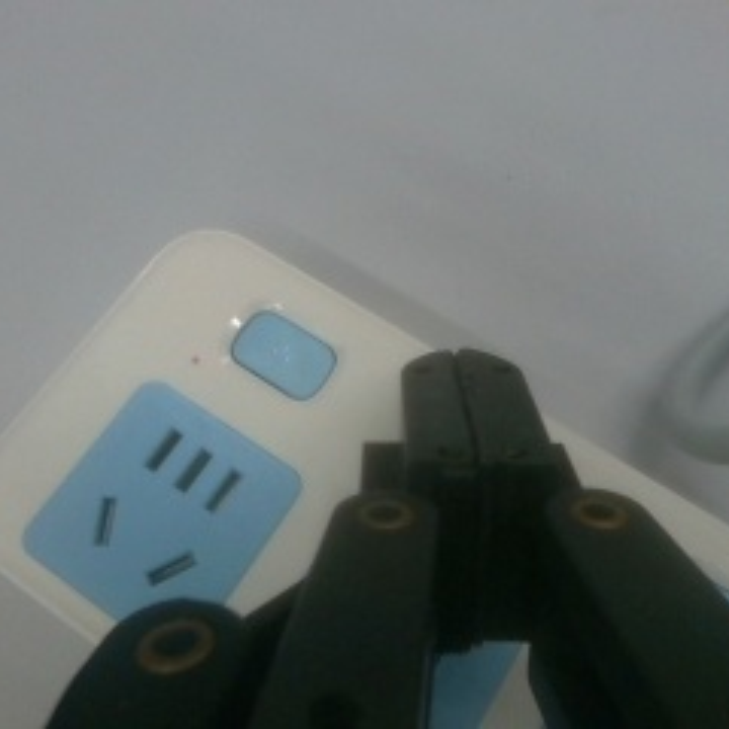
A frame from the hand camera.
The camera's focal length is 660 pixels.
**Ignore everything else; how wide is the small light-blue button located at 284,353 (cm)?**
1.1 centimetres.

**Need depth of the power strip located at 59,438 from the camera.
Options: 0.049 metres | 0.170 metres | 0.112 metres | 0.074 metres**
0.112 metres

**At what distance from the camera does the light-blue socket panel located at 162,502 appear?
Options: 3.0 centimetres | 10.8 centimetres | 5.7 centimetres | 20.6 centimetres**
10.8 centimetres

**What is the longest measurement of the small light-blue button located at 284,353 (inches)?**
0.8 inches.

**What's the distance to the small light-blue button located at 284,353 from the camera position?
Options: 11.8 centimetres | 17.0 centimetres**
11.8 centimetres

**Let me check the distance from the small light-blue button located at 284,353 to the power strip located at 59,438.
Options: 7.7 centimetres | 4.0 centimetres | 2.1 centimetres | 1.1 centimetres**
4.0 centimetres

